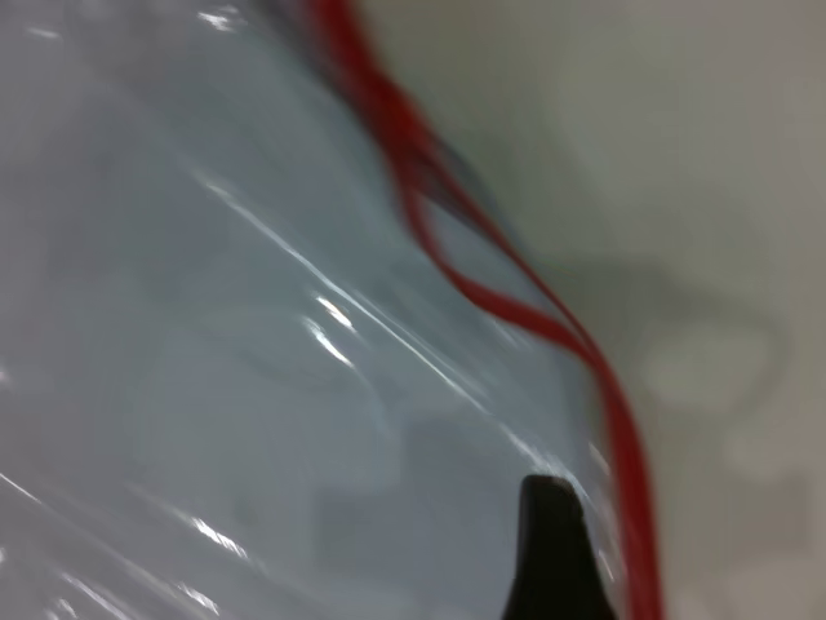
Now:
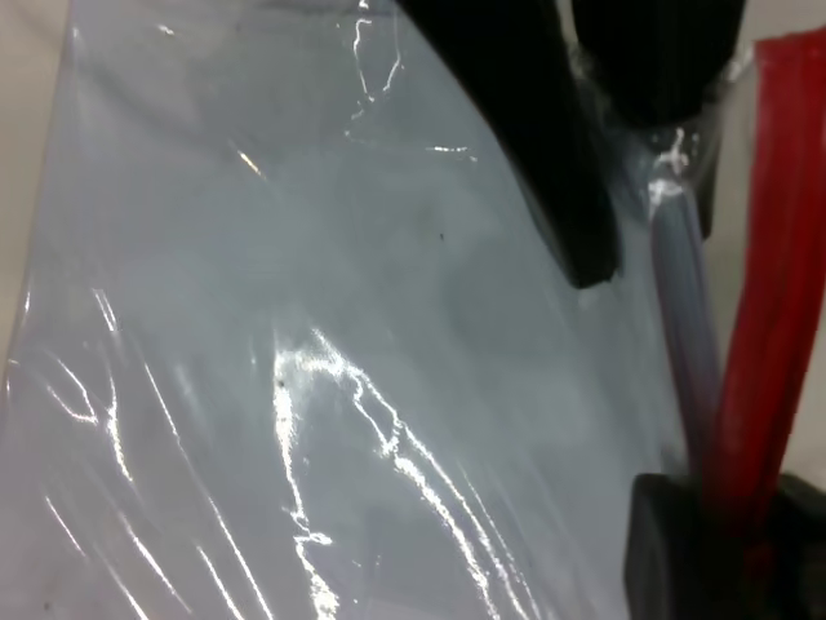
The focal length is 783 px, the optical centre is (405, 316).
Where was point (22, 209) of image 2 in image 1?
out of view
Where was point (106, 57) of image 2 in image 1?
out of view
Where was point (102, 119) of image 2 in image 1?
out of view
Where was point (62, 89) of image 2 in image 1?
out of view
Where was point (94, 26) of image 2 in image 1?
out of view
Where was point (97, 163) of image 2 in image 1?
out of view
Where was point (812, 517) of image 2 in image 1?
on the gripper
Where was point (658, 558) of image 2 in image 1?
on the gripper
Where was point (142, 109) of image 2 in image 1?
out of view
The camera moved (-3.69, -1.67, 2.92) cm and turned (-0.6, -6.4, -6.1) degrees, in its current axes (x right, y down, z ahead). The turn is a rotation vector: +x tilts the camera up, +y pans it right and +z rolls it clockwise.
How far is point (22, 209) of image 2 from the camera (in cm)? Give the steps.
Same point in image 1: out of view, so can't triangulate
Depth: about 22.8 cm
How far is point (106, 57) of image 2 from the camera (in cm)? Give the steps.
Same point in image 1: out of view, so can't triangulate
Depth: about 22.7 cm
